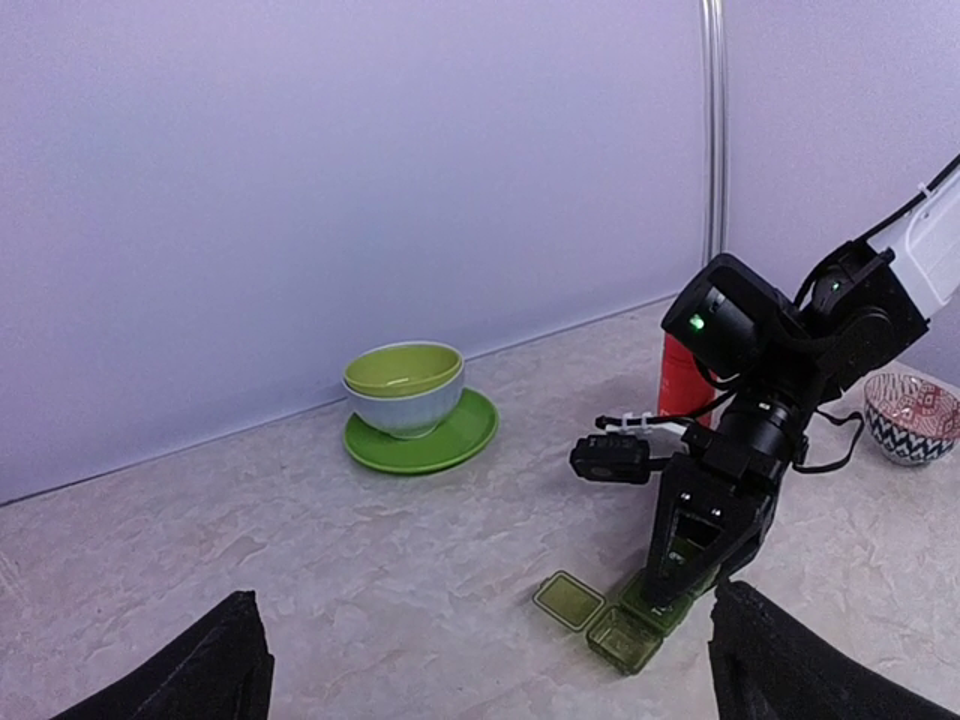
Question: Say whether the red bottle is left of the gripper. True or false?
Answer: False

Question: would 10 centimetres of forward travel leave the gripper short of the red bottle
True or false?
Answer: True

